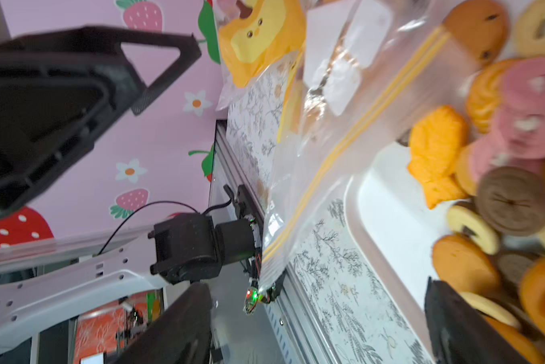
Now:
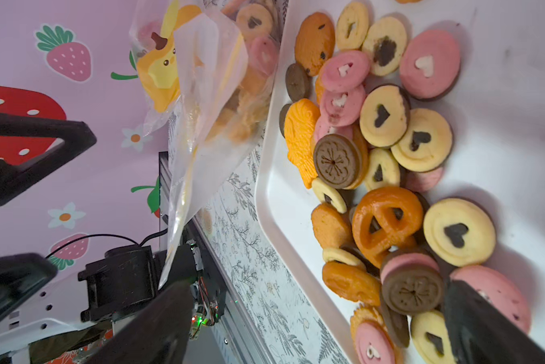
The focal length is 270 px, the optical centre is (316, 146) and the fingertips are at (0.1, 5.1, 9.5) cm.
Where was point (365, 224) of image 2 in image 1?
out of view
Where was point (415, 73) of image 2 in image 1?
out of view
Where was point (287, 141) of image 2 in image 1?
[413, 151]
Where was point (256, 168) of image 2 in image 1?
[353, 167]
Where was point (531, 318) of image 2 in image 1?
out of view
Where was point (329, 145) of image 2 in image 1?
[510, 181]
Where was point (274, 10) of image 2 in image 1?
out of view
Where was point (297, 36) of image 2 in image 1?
[443, 25]
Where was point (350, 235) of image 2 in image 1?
[504, 286]
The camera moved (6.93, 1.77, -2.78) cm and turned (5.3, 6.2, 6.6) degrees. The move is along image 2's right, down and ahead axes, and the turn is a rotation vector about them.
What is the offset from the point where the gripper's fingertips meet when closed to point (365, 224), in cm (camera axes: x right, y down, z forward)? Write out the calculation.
In image 1: out of view, so can't triangulate
Depth ~ 15.4 cm
Right of the camera ~ 2.8 cm
Down from the camera ~ 4.2 cm
From the fingertips = (right, down, depth) - fingertips = (2.8, 4.2, 15.4) - (0.1, 5.1, 9.5) = (2.7, -0.9, 5.9) cm
Would the fingertips close on that exact spot? no
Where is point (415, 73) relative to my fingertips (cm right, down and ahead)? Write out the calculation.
In image 1: out of view, so can't triangulate
Depth ~ 13.9 cm
Right of the camera ~ 5.1 cm
Down from the camera ~ -3.5 cm
From the fingertips = (right, down, depth) - fingertips = (5.1, -3.5, 13.9) - (0.1, 5.1, 9.5) = (5.0, -8.6, 4.4) cm
Would the fingertips close on that exact spot? no
